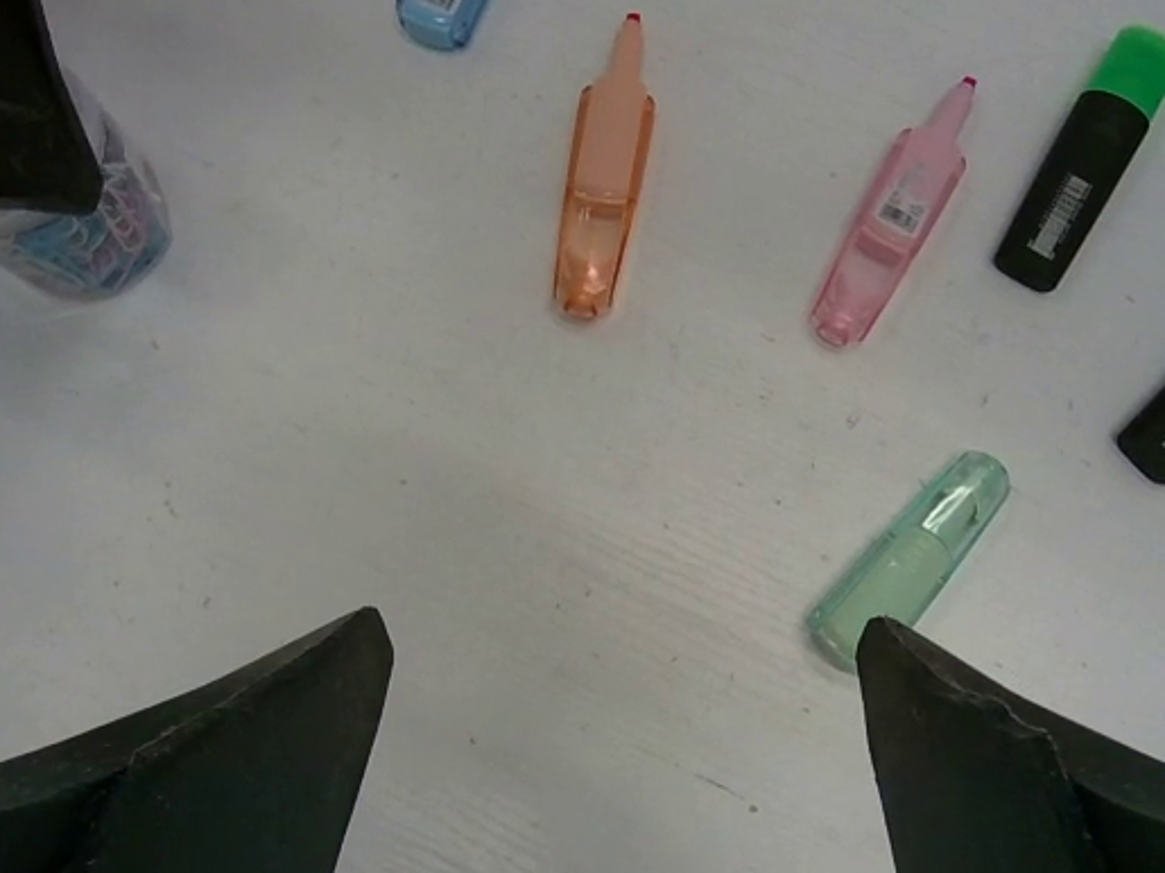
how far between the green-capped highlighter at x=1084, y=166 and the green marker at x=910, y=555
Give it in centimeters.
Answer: Best guess: 15.4 centimetres.
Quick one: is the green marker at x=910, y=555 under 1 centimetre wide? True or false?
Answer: False
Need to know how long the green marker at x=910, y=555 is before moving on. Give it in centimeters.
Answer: around 8.6 centimetres
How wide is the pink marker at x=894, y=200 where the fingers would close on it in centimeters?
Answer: Around 2.7 centimetres, I'd say.
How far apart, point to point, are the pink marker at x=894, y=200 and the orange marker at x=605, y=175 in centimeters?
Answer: I get 9.9 centimetres.
